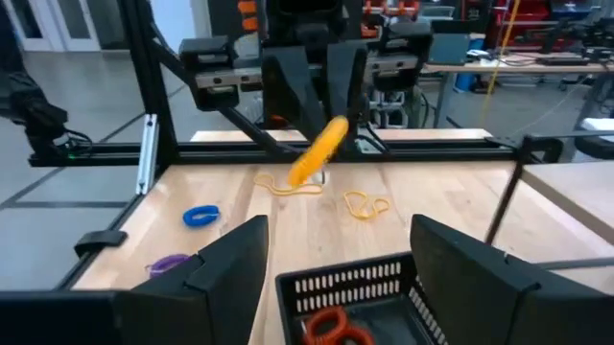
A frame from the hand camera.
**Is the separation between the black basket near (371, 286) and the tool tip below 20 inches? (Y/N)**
Y

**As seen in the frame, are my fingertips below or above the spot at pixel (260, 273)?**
above

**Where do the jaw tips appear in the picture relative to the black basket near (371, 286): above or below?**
above

